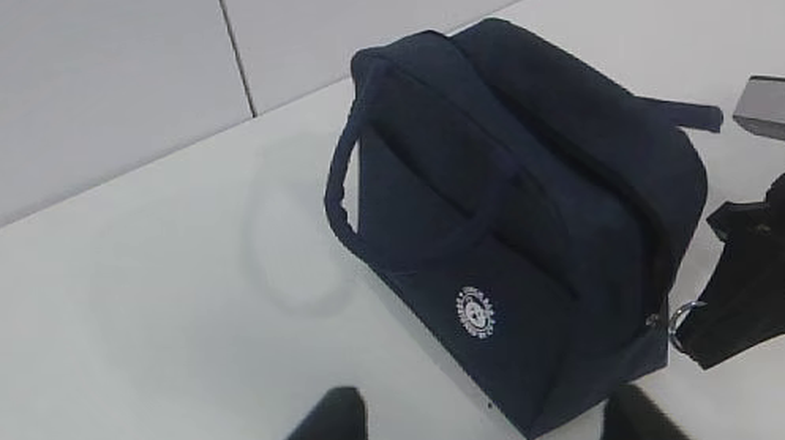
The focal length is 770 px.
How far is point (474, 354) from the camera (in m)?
0.502
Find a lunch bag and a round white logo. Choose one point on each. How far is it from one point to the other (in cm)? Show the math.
Lunch bag: pixel (515, 221), depth ≈ 41.3 cm
Round white logo: pixel (476, 311), depth ≈ 47.5 cm
Difference in the image plane ≈ 5.8 cm
Depth difference = 47.5 - 41.3 = 6.2 cm
Total distance = sqrt(difference in the image plane^2 + depth difference^2) = sqrt(5.8^2 + 6.2^2) = 8.5 cm
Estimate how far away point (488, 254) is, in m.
0.440
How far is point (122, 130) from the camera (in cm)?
65.2
